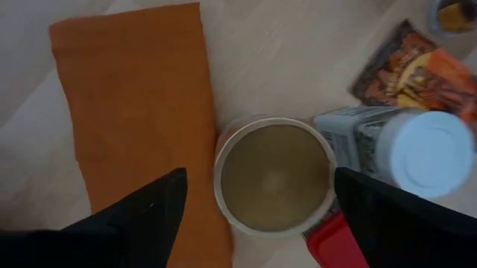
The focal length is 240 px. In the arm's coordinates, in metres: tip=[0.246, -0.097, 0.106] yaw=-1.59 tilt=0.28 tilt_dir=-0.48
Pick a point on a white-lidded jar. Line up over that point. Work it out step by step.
White-lidded jar: pixel (406, 146)
Spot straight below the gripper: (261, 176)
Gap right in the image ≈ 0.071 m
Gap up in the image ≈ 0.014 m
Image right, in the arm's axes = (cos(yaw), sin(yaw)) = (cos(-1.59), sin(-1.59)) = (-0.019, -1.000)
Image up, in the arm's axes = (-sin(yaw), cos(yaw)) = (1.000, -0.019)
Move = gap right × image right + gap up × image up = 0.071 × (-0.019, -1.000) + 0.014 × (1.000, -0.019) = (0.013, -0.071) m
Target = tip + move = (0.246, -0.097) + (0.013, -0.071) = (0.259, -0.168) m
Distance to move = √(0.013² + (-0.071)²) = 0.072 m
Lined up before moving (within 0.02 m)? 0.072 ≥ 0.02, so no
